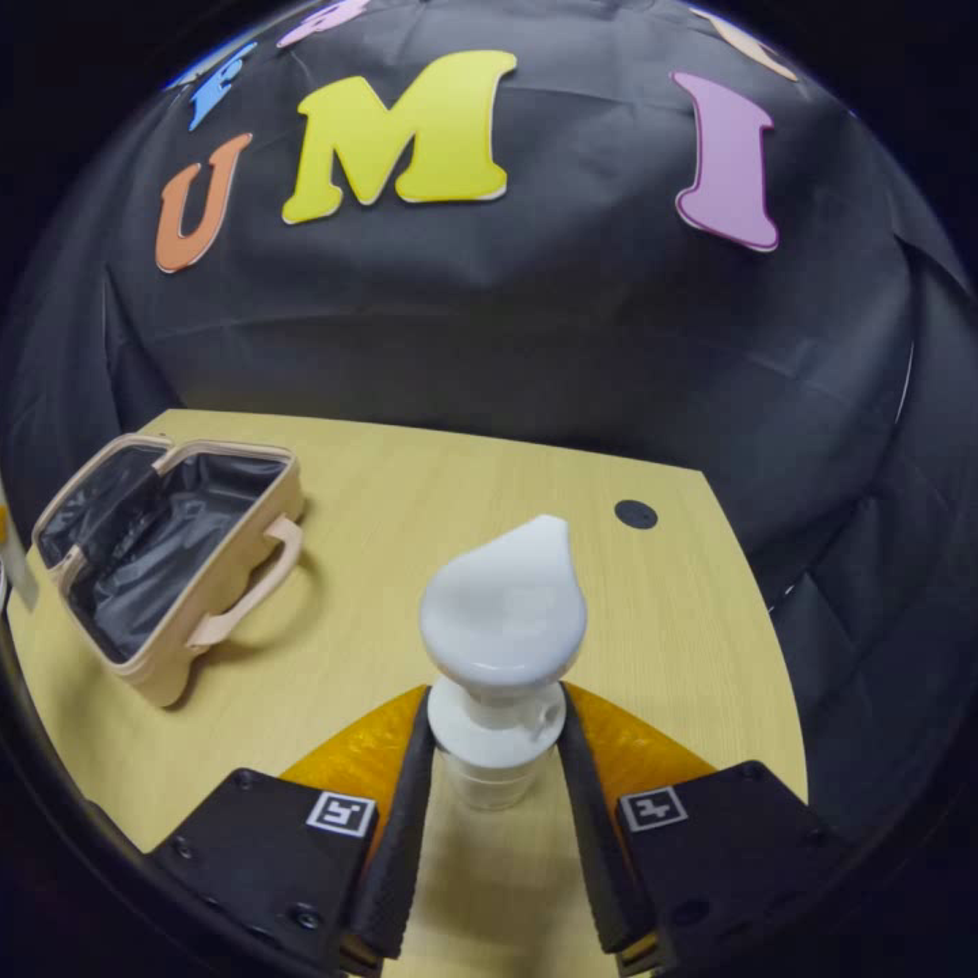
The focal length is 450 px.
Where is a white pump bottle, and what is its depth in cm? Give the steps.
Pixel: (503, 625)
Opposite edges: (439, 668), (574, 657)
Span in the image = sqrt((574 - 439)^2 + (668 - 657)^2) = 135 px
True span: about 2.6 cm
Depth = focal length * true span / span in the image = 450 * 2.6 / 135 = 8.7 cm
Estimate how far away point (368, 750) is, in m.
0.101
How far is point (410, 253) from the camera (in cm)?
48.4
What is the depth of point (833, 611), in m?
0.688
